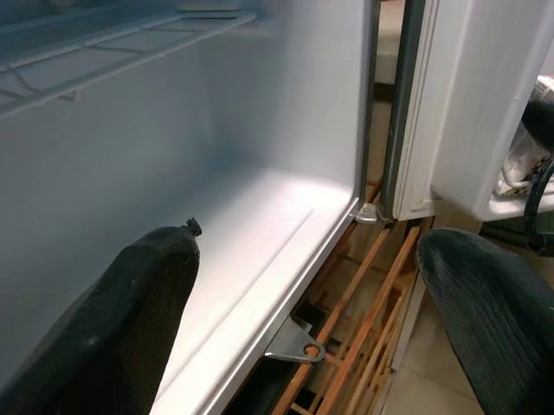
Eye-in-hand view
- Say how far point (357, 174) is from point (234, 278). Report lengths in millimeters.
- 175 millimeters
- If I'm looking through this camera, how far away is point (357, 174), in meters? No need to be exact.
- 0.39 meters
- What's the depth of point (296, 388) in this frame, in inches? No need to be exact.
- 11 inches
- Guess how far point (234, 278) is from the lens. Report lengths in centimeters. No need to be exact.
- 33 centimeters
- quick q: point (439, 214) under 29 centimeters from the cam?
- No
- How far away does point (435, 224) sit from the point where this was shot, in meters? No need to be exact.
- 0.40 meters
